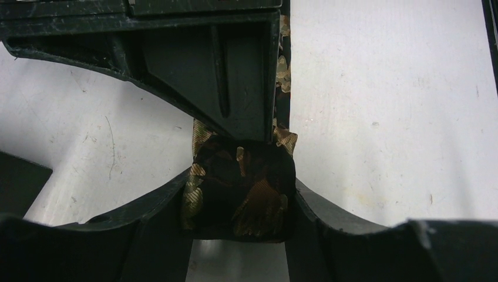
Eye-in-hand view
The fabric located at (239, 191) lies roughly 0.047 m from the fingertips.
